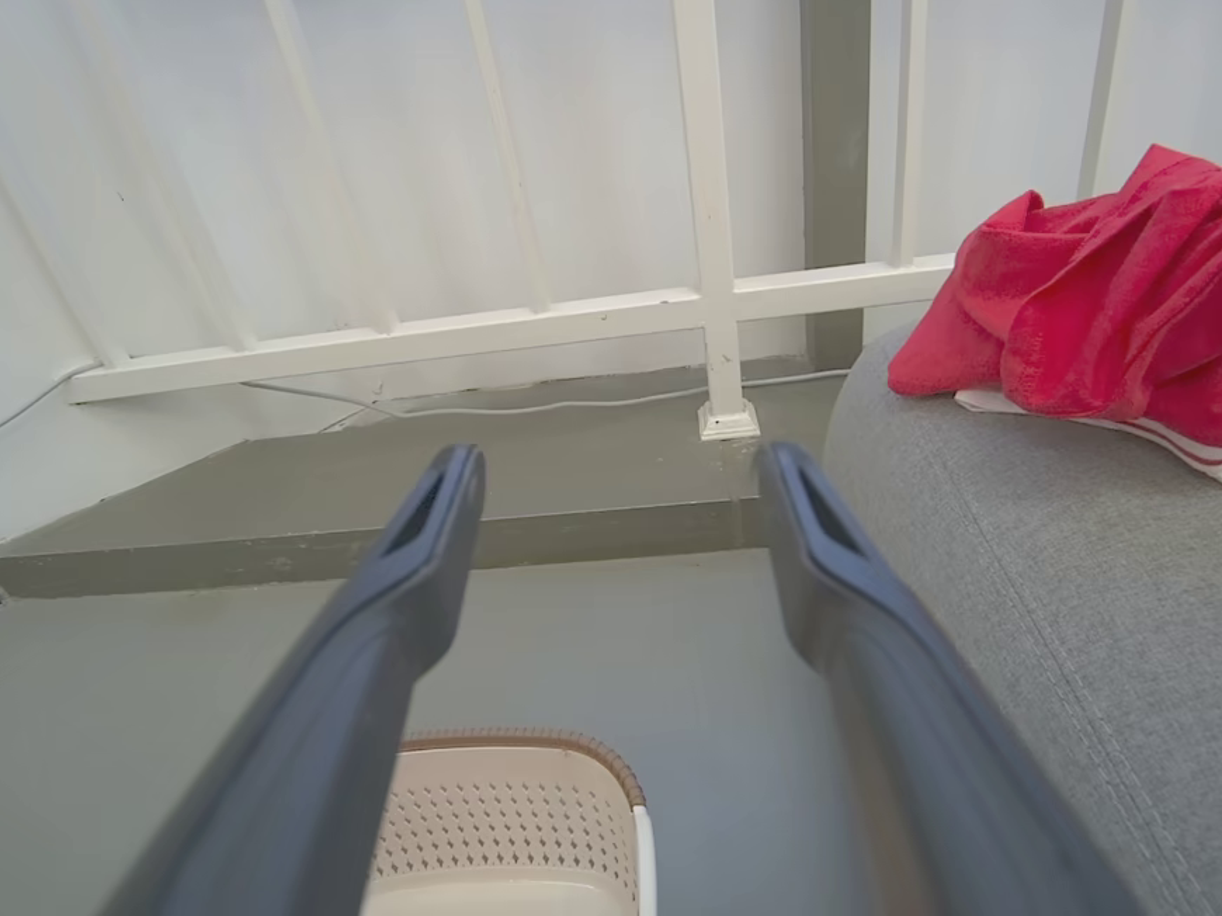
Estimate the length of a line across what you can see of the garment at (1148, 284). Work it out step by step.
Physical span ≈ 12.2 cm
Opposite edges: (1108, 427), (1186, 155)
Span in pixels = √((1186 - 1108)² + (427 - 155)²) = 283 px
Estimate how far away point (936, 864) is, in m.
0.06
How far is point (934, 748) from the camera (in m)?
0.06
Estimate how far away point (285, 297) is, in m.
1.09
